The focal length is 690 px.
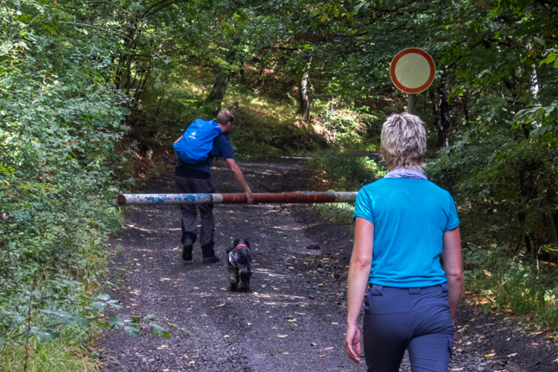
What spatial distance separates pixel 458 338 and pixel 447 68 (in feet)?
19.3

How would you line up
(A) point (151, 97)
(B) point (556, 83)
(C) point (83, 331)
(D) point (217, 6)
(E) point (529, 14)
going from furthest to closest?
(A) point (151, 97)
(D) point (217, 6)
(B) point (556, 83)
(E) point (529, 14)
(C) point (83, 331)

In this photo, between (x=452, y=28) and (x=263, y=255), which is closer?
(x=452, y=28)

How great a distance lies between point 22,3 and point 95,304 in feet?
15.1

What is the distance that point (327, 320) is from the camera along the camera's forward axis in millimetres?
8964

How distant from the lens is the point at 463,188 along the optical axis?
503 inches

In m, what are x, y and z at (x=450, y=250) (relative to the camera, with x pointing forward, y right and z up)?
(3.95, 0.99, -0.37)

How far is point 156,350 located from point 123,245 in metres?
5.47

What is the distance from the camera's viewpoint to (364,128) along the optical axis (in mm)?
36464

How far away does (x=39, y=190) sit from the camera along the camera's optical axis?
737cm

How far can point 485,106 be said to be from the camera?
1225cm

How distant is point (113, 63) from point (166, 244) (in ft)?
15.0

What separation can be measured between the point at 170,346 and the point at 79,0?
7.35m

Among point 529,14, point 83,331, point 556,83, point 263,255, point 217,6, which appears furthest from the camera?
point 217,6

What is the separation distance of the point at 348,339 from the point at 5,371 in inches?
106

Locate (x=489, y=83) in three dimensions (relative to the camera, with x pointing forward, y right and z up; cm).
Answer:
(965, 290, 141)

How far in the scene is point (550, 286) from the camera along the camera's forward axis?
9.43m

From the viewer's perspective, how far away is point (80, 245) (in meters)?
9.97

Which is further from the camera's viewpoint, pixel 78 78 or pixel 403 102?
pixel 403 102

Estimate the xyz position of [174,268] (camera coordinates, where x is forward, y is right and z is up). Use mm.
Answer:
(11405, -1719, -1377)

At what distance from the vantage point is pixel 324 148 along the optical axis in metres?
36.8

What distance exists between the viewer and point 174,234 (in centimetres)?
1483

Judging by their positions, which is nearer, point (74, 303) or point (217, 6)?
point (74, 303)
